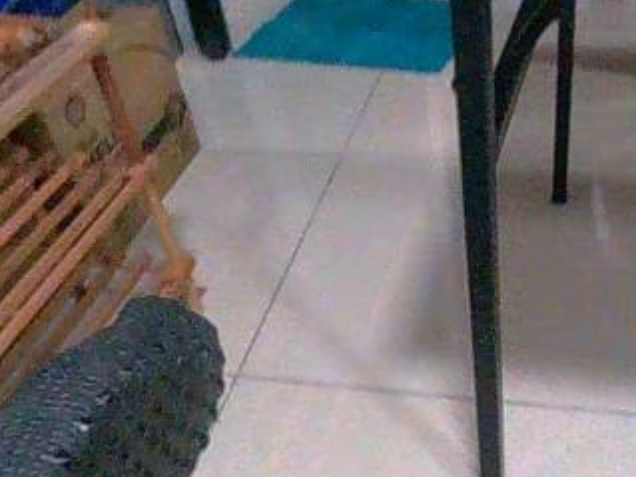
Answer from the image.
> depth of the surface at (x=316, y=400)
I need it in mm. A rough figure will do. Just the number.
1064
> How long would a straight line from the surface at (x=258, y=432) to the surface at (x=316, y=400) be in mm? A rough figure will do. Just the number.
84
> Straight-line distance, the surface at (x=108, y=374) to the surface at (x=66, y=150) in mm? A rough figure will do. Just the number.
1222
> Between the surface at (x=108, y=374) and the surface at (x=228, y=280), how much farther out is the latter in mm? A rough figure will do. Just the number.
1192
> What's the camera's distance to the surface at (x=66, y=150) in mm? A rough figure will do. Just the number.
1247
